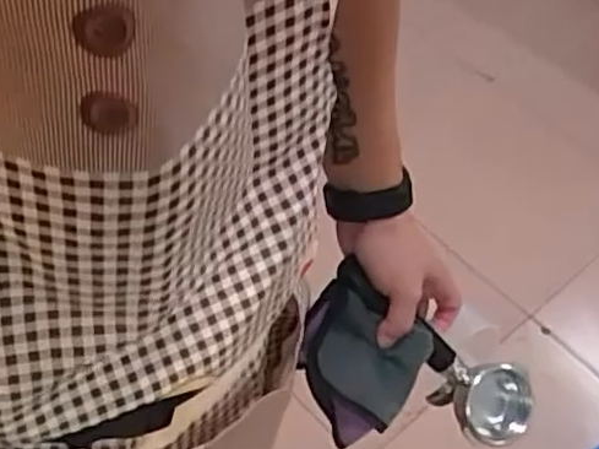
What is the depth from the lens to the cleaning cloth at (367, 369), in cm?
65.8
